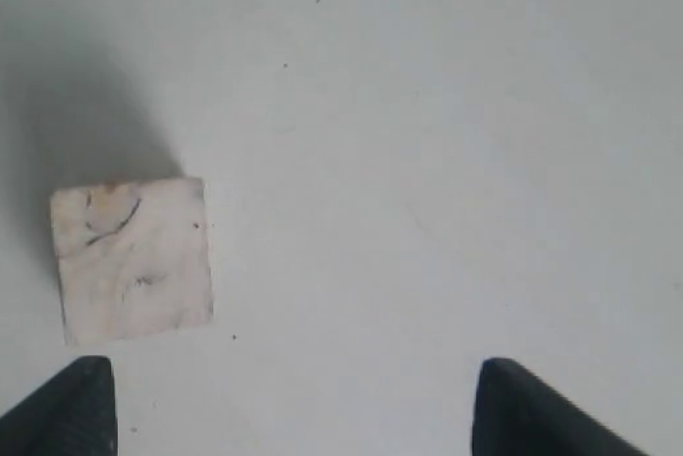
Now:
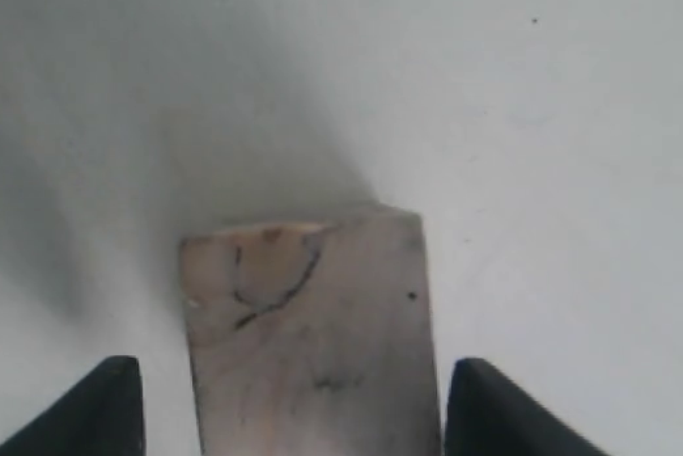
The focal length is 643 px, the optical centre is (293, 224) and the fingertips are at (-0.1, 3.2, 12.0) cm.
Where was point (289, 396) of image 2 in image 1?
[120, 287]
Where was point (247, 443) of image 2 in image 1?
[94, 317]
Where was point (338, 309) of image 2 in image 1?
[152, 234]
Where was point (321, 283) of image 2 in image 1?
[141, 218]
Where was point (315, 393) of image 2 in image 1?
[137, 286]
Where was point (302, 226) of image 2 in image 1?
[129, 182]
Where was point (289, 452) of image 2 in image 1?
[120, 323]
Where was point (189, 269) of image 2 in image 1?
[56, 208]
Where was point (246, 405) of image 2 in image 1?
[93, 293]
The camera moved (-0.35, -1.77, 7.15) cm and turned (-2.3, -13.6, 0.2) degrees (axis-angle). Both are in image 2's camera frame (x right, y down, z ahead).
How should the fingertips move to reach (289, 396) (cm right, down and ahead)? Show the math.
Match in image 1: (120, 287)
Lens distortion: small
Corrected for the turn = (120, 287) rotated by (2.3, 13.6, -0.2) degrees = (277, 260)
Parallax in y = 260 - 396 = -136 px
Pixels from centre = 260 - 224 = 36 px
Depth = (focal length × move down - pixels from centre × move ahead) / parallax = (643 × (-1.77) - 36 × 7.15) / (-136) = (-1138.11 - 257.4) / (-136) = -1395.51 / (-136) = 10.3 cm
Right of the camera = (x - centre x) × depth / focal length = (289 - 293) × 10.3 / 643 = -0.1 cm
Down from the camera = (y - centre y) × depth / focal length = (396 - 224) × 10.3 / 643 = 2.8 cm
Offset = (right, down, depth) - fingertips = (-0.1, 2.8, 10.3) - (-0.1, 3.2, 12.0) = (0.0, -0.4, -1.7) cm
Between the fingers? maybe
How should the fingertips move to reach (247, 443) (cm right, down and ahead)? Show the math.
Match in image 1: (94, 317)
Lens distortion: small
Corrected for the turn = (94, 317) rotated by (2.3, 13.6, -0.2) degrees = (253, 288)
Parallax in y = 288 - 443 = -155 px
Pixels from centre = 288 - 224 = 64 px
Depth = (focal length × move down - pixels from centre × move ahead) / parallax = (643 × (-1.77) - 64 × 7.15) / (-155) = (-1138.11 - 457.6) / (-155) = -1595.71 / (-155) = 10.3 cm
Right of the camera = (x - centre x) × depth / focal length = (247 - 293) × 10.3 / 643 = -0.7 cm
Down from the camera = (y - centre y) × depth / focal length = (443 - 224) × 10.3 / 643 = 3.5 cm
Offset = (right, down, depth) - fingertips = (-0.7, 3.5, 10.3) - (-0.1, 3.2, 12.0) = (-0.6, 0.3, -1.7) cm
Between the fingers? yes
